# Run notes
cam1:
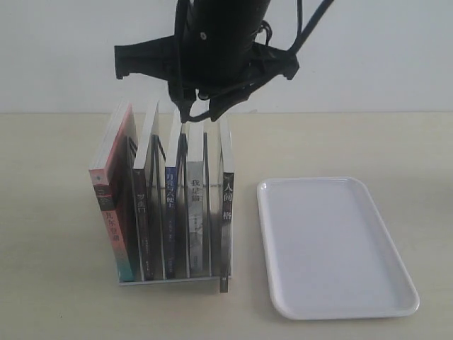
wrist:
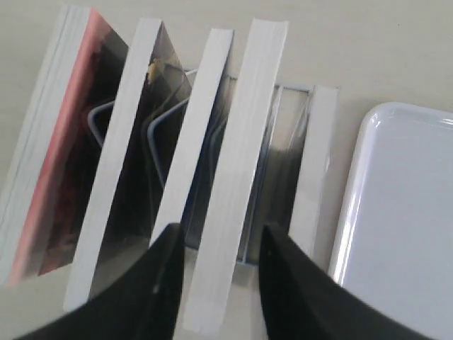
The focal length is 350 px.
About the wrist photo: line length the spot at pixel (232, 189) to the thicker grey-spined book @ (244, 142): 2.3 centimetres.
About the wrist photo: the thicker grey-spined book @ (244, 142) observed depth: 16.4 centimetres.
